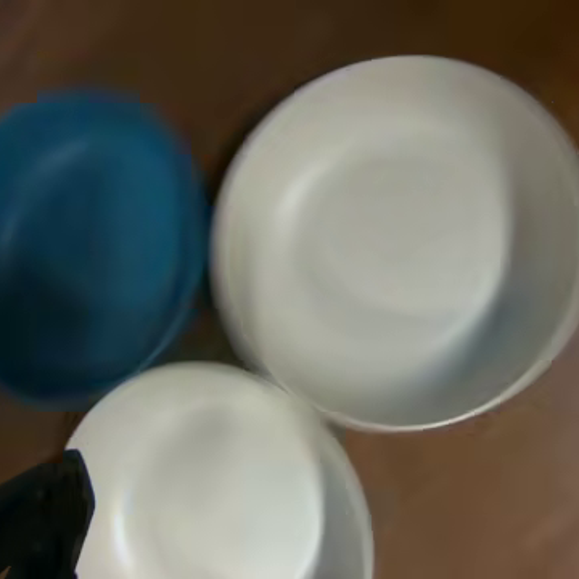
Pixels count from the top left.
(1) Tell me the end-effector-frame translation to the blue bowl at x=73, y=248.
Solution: left by 7.8 in; down by 2.4 in; forward by 11.2 in
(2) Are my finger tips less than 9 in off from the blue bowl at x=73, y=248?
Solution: no
